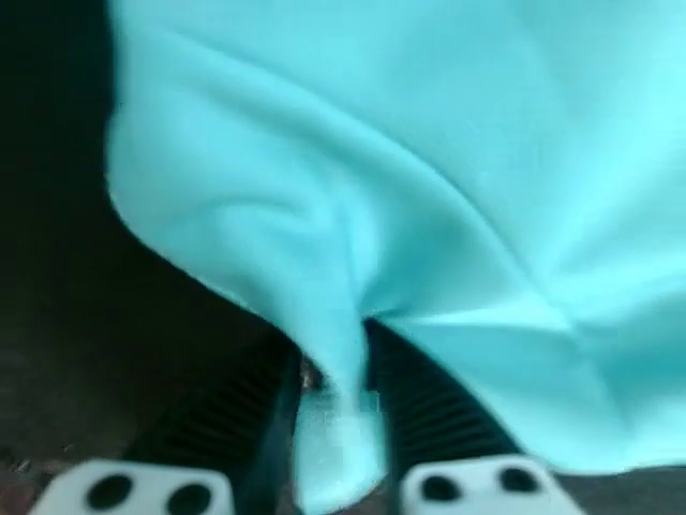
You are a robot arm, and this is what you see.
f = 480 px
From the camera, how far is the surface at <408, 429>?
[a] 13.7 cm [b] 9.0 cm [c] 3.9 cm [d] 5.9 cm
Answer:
[b]
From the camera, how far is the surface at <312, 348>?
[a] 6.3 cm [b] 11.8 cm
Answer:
[b]
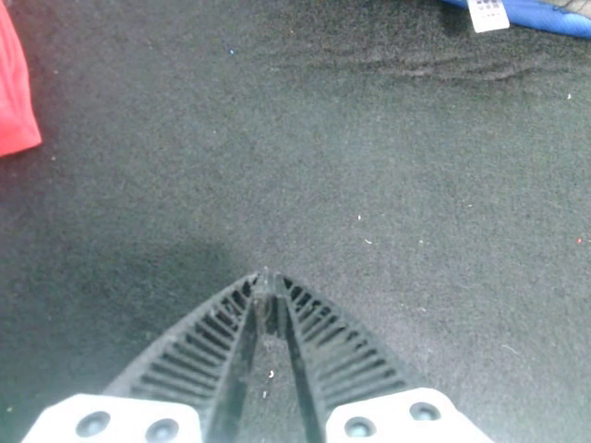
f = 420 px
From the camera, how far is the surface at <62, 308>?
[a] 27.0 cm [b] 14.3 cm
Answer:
[b]
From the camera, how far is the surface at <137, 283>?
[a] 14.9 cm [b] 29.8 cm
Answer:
[a]
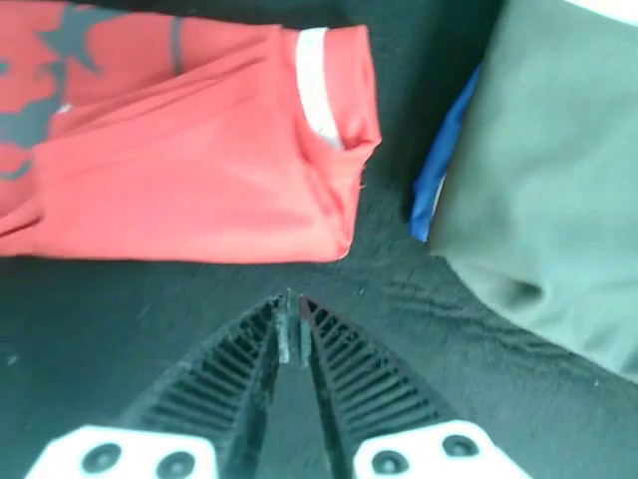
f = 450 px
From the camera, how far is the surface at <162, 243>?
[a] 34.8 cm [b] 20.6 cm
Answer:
[b]
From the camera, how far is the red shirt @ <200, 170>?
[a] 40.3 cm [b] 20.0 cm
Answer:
[b]
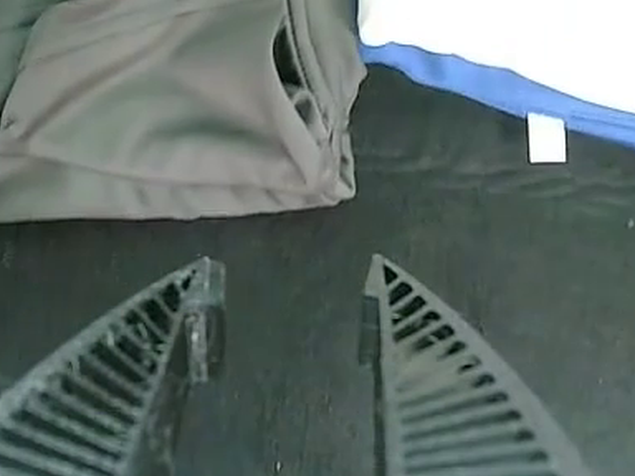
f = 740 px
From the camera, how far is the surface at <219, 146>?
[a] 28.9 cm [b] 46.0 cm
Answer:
[a]
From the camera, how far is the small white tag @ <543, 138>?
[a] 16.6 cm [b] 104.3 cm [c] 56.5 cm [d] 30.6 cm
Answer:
[d]
